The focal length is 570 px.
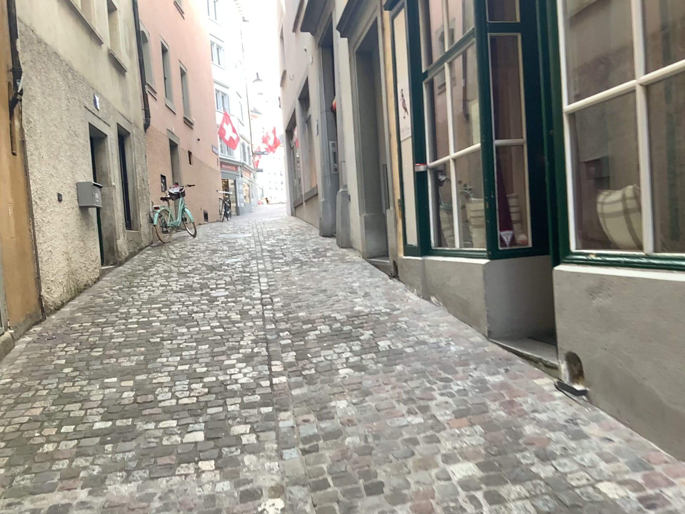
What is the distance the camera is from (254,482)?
7.80ft

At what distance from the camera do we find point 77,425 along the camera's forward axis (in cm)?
302

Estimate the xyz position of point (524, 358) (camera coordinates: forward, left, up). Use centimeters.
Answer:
(354, -116, -63)

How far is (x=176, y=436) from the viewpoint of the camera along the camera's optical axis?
2836 mm

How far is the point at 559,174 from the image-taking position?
3.05m

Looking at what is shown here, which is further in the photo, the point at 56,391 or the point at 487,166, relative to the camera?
the point at 487,166

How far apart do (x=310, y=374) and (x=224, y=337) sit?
117 centimetres

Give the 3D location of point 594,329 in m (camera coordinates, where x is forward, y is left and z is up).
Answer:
(2.73, -1.23, -0.34)

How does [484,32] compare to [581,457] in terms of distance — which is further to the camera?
[484,32]

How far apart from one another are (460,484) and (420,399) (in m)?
0.84

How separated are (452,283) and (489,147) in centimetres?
115

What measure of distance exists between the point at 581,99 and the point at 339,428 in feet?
6.74

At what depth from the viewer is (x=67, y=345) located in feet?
14.9

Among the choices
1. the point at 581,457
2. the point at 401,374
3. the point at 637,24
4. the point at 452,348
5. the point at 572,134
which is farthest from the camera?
the point at 452,348

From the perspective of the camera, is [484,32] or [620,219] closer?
[620,219]

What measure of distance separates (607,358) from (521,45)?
7.59ft

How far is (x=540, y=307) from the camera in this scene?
4.02 metres

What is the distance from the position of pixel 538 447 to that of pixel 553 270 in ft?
3.24

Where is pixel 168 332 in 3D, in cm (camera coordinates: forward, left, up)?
(471, 139, -62)

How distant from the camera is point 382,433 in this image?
2.70 meters

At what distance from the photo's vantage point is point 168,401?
3.28 m

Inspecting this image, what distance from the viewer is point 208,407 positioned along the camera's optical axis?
3.18 metres

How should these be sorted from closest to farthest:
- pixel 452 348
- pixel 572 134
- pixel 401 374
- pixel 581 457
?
pixel 581 457 → pixel 572 134 → pixel 401 374 → pixel 452 348
